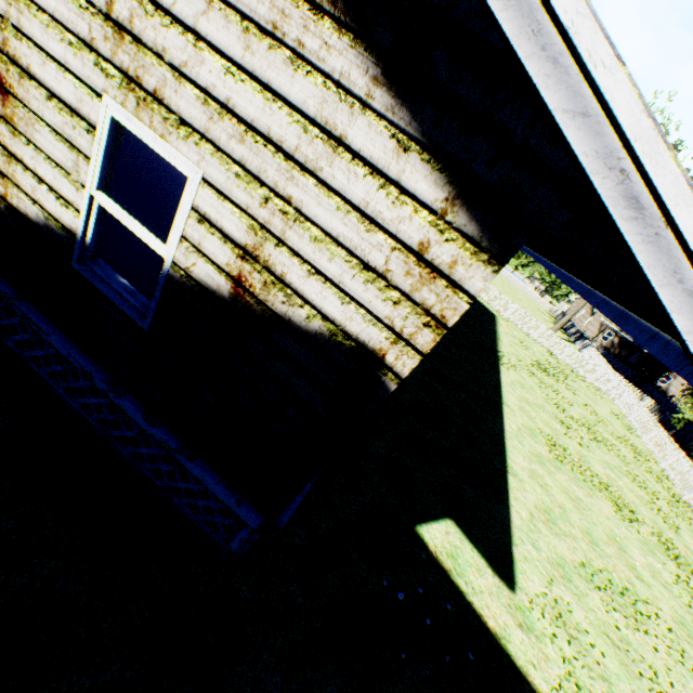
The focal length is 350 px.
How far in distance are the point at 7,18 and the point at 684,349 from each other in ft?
16.7

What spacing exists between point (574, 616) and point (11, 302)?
10.1 m

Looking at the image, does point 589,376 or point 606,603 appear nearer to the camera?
point 606,603

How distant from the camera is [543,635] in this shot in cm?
580

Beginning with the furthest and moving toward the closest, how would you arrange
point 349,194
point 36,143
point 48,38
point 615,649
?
point 615,649 → point 36,143 → point 48,38 → point 349,194

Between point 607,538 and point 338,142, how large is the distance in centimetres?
1221

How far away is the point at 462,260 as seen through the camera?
2.10m

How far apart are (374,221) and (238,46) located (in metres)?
1.39

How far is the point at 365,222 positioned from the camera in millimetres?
2244

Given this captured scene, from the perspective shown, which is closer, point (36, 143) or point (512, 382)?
point (36, 143)

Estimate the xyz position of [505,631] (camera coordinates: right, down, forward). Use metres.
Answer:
(2.49, 4.48, 5.44)

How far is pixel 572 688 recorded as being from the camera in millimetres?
5352

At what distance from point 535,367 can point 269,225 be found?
20722 millimetres

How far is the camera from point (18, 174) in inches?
129

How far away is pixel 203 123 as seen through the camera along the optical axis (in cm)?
244

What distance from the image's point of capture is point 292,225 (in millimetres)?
2434

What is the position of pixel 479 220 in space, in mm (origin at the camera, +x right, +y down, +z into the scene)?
(767, -730, 2004)

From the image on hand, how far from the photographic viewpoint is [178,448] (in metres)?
3.56

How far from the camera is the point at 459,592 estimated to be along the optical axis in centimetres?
552

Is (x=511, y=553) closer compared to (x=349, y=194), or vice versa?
(x=349, y=194)

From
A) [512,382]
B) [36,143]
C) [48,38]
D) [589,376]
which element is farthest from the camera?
[589,376]

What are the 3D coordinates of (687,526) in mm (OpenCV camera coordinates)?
(13567, 7183, 13805)

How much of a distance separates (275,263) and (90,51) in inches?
83.2
